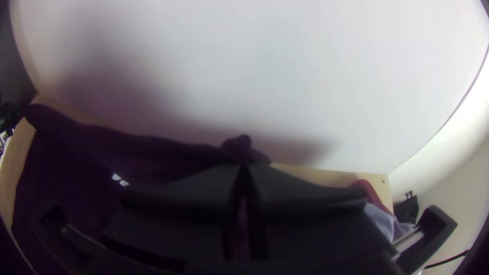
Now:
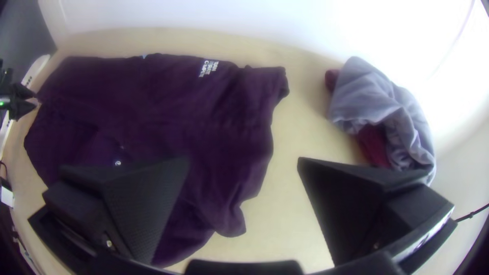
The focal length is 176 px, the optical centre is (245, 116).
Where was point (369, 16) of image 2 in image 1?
[377, 89]
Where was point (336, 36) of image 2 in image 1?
[329, 119]
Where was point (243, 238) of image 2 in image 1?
out of view
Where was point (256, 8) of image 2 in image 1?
[217, 90]
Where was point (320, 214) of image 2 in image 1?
on the gripper
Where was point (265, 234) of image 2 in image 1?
out of view
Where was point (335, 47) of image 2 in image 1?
[327, 129]
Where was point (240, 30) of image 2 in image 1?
[200, 115]
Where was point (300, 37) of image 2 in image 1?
[280, 123]
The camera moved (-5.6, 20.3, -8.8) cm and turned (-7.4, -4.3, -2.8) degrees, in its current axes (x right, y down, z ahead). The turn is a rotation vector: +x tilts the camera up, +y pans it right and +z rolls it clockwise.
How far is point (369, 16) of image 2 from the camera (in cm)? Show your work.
In image 1: (377, 89)
Lens distortion: too large to triangulate
Depth by eye ~ 32.6 cm
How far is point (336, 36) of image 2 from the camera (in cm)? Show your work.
In image 1: (329, 119)
Lens distortion: too large to triangulate
Depth by eye ~ 42.0 cm
